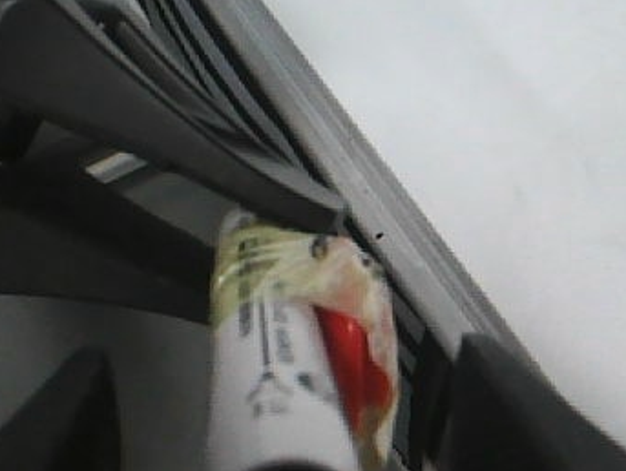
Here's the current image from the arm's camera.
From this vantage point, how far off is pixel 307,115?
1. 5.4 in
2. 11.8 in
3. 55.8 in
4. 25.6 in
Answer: 2
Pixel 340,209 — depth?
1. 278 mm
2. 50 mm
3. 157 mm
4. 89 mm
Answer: 3
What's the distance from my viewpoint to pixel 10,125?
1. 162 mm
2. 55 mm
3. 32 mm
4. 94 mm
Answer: 1
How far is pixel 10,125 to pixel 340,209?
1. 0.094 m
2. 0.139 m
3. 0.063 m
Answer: 3
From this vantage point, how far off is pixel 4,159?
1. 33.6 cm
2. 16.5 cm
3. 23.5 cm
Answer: 2
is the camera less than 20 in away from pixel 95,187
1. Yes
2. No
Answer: 1
